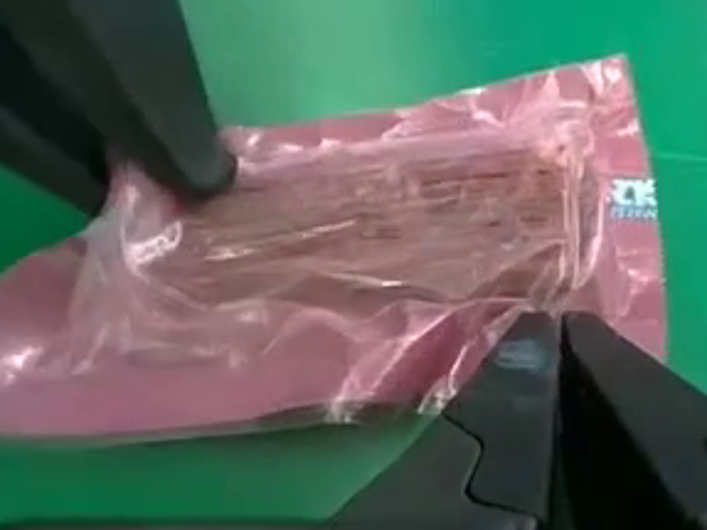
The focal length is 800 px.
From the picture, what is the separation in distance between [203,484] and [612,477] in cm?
6.3

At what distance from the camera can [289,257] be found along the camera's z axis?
5.17 inches

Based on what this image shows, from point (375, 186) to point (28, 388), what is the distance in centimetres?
6.0

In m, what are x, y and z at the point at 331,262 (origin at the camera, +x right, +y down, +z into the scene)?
(-0.003, -0.001, 0.129)

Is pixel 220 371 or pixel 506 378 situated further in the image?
pixel 220 371

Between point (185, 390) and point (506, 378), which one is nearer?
point (506, 378)

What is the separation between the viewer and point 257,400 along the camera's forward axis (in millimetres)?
123

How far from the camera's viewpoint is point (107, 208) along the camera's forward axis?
134mm

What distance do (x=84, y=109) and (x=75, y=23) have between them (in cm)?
1.4

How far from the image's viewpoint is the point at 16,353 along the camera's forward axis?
0.438 ft

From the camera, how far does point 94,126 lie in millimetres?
121

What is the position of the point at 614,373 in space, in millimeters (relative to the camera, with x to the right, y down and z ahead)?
(28, 12, 84)

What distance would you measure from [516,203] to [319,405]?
4.3 centimetres

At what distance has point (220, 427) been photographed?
0.406ft

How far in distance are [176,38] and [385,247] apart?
4.3 cm

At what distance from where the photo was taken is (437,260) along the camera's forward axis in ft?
0.408

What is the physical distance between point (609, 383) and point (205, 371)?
0.066m

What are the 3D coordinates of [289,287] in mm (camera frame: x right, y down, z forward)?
(-9, 3, 130)

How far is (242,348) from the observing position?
0.127 metres

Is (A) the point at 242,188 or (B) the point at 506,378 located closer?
(B) the point at 506,378

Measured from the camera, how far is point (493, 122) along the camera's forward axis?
0.434 feet
